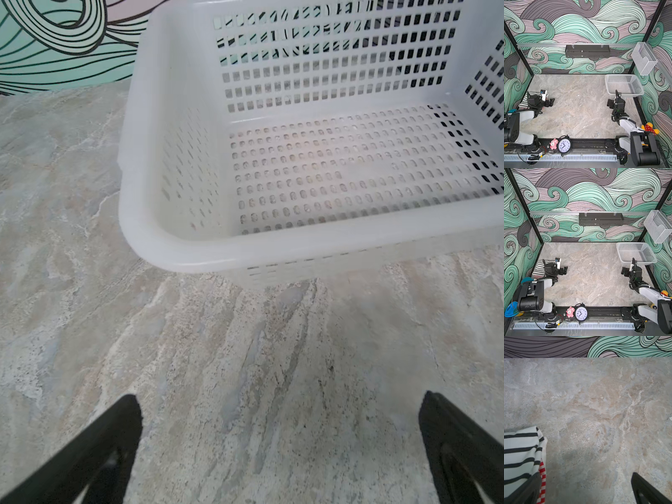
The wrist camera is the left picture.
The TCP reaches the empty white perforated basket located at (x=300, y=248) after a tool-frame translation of 11 millimeters right, 36 millimeters up and 40 millimeters forward.
